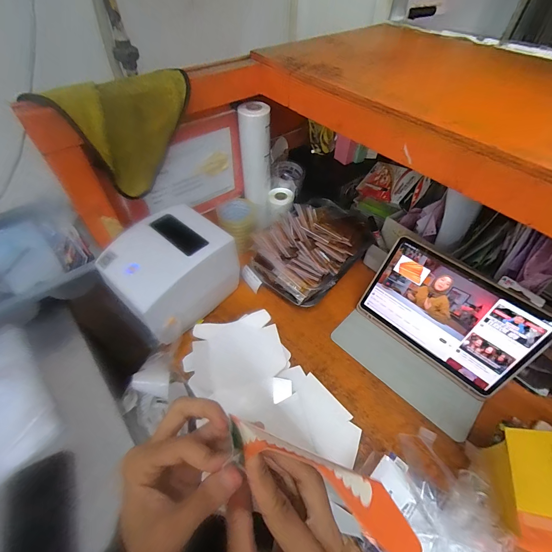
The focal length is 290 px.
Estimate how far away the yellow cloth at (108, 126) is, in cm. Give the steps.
Opposite edges: (16, 100), (188, 100)
Actual size ≈ 28.3 cm
Size in the image = 188 - 16 = 172 px
Depth = focal length · actual size / size in the image = 290 · 28.3 / 172 = 47.7 cm
